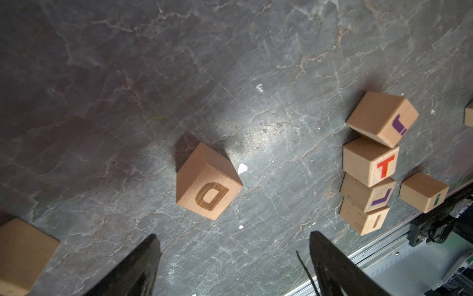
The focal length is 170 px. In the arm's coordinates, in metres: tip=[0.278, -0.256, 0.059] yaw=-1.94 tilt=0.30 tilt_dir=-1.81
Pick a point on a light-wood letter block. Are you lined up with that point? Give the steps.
Light-wood letter block: at (209, 182)
Going straight down, the gripper lands at: (218, 188)
Offset right in the image ≈ -0.010 m
Offset up in the image ≈ 0.028 m
Image right, in the arm's axes = (cos(yaw), sin(yaw)) = (cos(-1.94), sin(-1.94)) = (-0.361, -0.933)
Image up, in the arm's axes = (-sin(yaw), cos(yaw)) = (0.933, -0.361)
Move = offset right × image right + offset up × image up = -0.010 × (-0.361, -0.933) + 0.028 × (0.933, -0.361) = (0.030, -0.001) m
New position = tip + move = (0.278, -0.256) + (0.030, -0.001) = (0.308, -0.257) m
Distance to move = √(0.030² + (-0.001)²) = 0.030 m
Lined up (within 0.02 m)? 0.030 ≥ 0.02, so no
